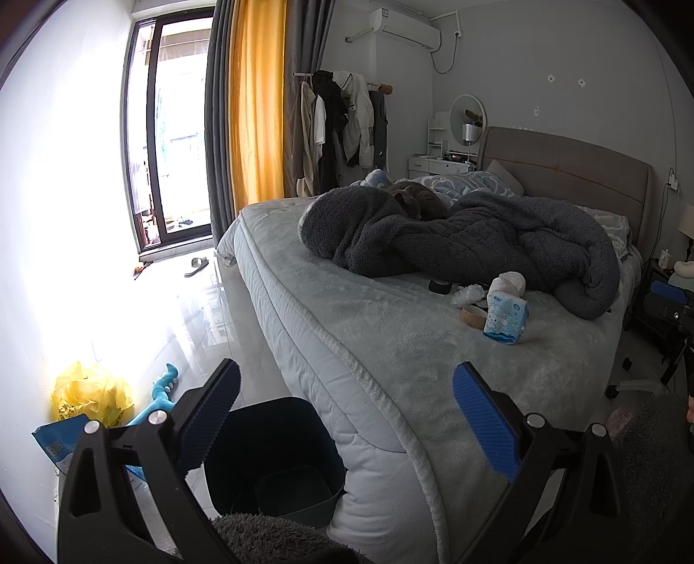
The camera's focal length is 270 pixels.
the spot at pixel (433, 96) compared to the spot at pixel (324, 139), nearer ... the spot at pixel (324, 139)
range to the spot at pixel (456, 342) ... 347 millimeters
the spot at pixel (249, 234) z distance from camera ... 917 millimeters
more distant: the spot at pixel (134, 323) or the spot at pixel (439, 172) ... the spot at pixel (439, 172)
